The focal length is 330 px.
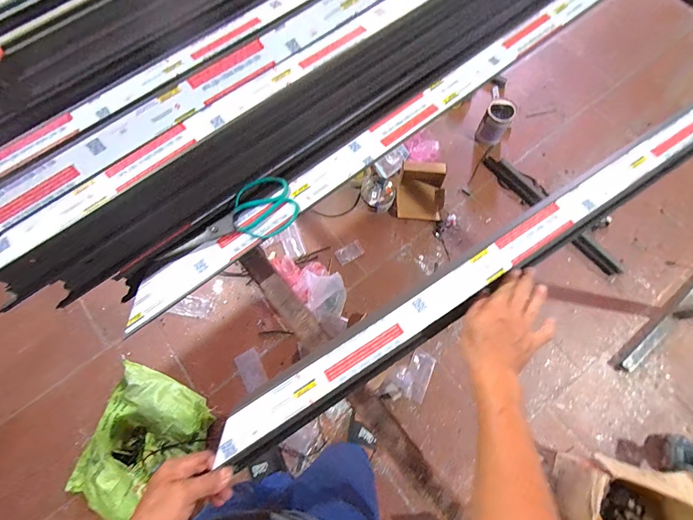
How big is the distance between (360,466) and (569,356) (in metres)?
0.971

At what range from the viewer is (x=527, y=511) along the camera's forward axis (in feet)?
0.973

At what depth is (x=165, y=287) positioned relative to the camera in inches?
18.74

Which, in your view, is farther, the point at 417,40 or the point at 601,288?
the point at 601,288

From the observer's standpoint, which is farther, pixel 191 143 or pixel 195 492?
pixel 191 143

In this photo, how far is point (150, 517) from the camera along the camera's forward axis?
0.367m

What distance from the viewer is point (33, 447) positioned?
124.0cm

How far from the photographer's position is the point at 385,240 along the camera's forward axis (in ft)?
4.627

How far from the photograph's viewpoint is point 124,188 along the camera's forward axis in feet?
1.407

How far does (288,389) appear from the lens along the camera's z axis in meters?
0.428

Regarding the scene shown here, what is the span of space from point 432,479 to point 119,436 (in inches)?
44.93

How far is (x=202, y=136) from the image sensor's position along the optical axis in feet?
1.491

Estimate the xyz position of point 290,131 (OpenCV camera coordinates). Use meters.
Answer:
(-0.088, -0.201, 0.522)

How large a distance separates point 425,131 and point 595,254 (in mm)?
924

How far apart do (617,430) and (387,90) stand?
4.669 ft

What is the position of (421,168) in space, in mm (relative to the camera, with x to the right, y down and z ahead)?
(333, -404, 1452)

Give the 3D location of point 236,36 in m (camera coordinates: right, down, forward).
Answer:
(-0.165, -0.334, 0.499)

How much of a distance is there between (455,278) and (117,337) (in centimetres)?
138.4

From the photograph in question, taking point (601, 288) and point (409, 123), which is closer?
point (409, 123)

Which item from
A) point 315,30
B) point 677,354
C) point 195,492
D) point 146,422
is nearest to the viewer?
point 195,492

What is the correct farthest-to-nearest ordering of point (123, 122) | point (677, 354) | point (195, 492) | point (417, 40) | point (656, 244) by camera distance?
point (656, 244)
point (677, 354)
point (417, 40)
point (123, 122)
point (195, 492)

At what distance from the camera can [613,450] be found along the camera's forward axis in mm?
1166

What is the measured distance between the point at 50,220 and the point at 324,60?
42.1 centimetres
